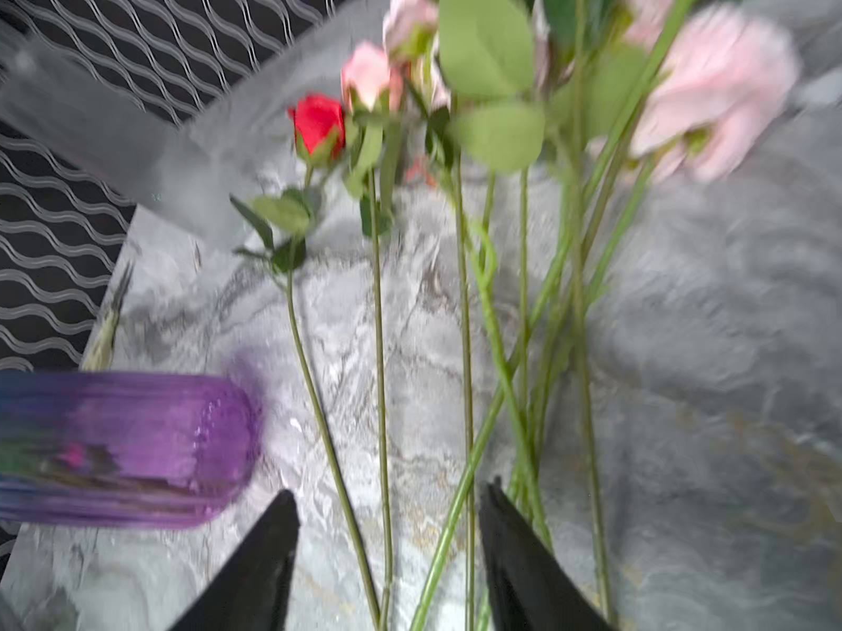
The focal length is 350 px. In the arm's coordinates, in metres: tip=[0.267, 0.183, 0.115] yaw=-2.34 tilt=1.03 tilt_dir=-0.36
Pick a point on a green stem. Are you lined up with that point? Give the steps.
Green stem: pixel (288, 290)
Where the gripper would land if it went straight down: (505, 495)
Error right in the picture ~ -0.168 m
Error up in the picture ~ 0.152 m
Picture right, in the arm's axes = (cos(yaw), sin(yaw)) = (cos(-2.34), sin(-2.34)) = (-0.696, -0.718)
Picture up, in the arm's axes = (-sin(yaw), cos(yaw)) = (0.718, -0.696)
Move = error right * picture right + error up * picture up = -0.168 * (-0.696, -0.718) + 0.152 * (0.718, -0.696) = (0.226, 0.015) m
Goal = tip + move = (0.267, 0.183) + (0.226, 0.015) = (0.493, 0.198) m
Length of the move = sqrt(0.226**2 + 0.015**2) = 0.226 m
Lined up (within 0.02 m)? 0.226 >= 0.02, so no
